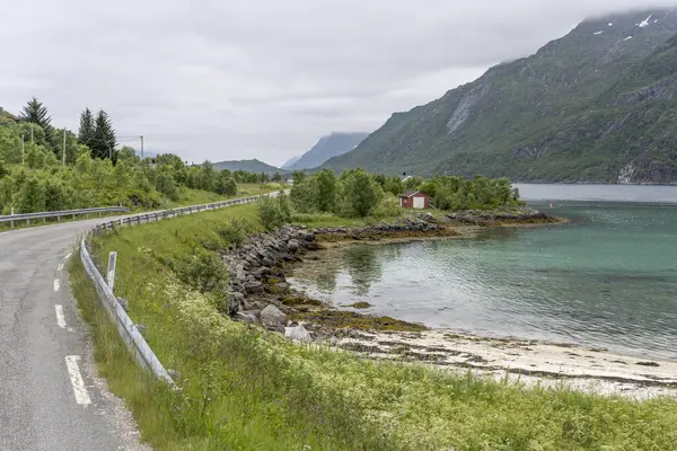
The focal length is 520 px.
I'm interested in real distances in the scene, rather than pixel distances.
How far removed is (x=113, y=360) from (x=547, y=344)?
27437 mm

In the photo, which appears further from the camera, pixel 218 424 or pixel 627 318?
pixel 627 318

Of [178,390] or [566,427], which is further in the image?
[566,427]

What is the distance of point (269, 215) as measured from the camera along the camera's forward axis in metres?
78.2

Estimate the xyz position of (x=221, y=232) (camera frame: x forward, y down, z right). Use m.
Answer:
(55.53, 0.78, -12.39)

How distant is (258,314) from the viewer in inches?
1234

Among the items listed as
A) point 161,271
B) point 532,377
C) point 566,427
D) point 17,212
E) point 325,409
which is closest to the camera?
point 325,409

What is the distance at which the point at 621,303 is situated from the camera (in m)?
42.7

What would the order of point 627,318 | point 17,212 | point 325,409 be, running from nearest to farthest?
1. point 325,409
2. point 627,318
3. point 17,212

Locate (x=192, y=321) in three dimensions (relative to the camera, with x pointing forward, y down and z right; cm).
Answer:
(1529, 282, -427)

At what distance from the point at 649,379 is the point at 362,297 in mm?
23914

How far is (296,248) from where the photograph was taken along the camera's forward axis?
68812mm

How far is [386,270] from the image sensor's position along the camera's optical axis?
194 feet

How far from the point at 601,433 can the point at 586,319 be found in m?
26.5

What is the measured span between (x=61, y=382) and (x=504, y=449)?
9.30 metres

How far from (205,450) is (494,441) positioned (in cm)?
789

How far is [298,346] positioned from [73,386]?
12.2 m

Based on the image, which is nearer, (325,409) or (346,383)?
(325,409)

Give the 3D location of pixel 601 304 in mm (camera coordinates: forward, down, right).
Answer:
(42406, 6447, 21353)

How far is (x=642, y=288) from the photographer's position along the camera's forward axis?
1938 inches

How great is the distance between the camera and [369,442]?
8.73m

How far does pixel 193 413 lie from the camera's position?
7797 mm

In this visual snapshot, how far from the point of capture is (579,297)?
149 ft
